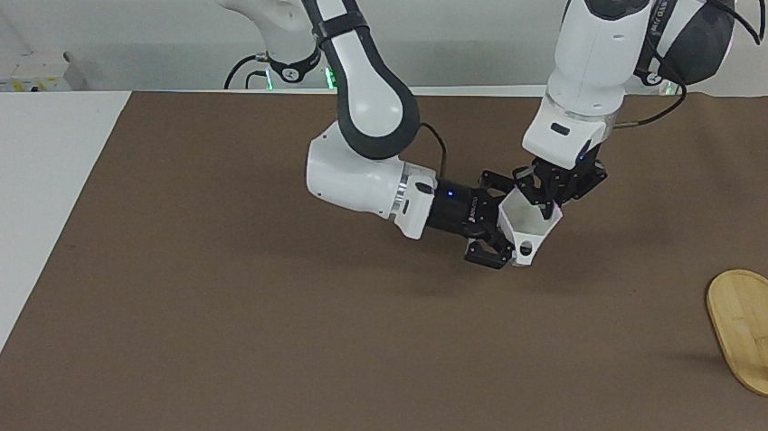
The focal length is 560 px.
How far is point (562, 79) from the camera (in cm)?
60.3
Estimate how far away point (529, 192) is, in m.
0.742
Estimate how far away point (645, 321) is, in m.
0.938
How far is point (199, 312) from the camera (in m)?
0.931
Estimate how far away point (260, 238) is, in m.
1.018
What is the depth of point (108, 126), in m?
1.169
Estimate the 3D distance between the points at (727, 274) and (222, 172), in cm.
96.7
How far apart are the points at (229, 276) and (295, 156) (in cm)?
28.5
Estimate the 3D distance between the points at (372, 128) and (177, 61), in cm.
157.7
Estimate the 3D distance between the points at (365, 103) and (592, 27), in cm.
27.5
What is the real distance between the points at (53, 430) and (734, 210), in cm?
119.3
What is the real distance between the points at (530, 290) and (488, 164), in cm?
29.2
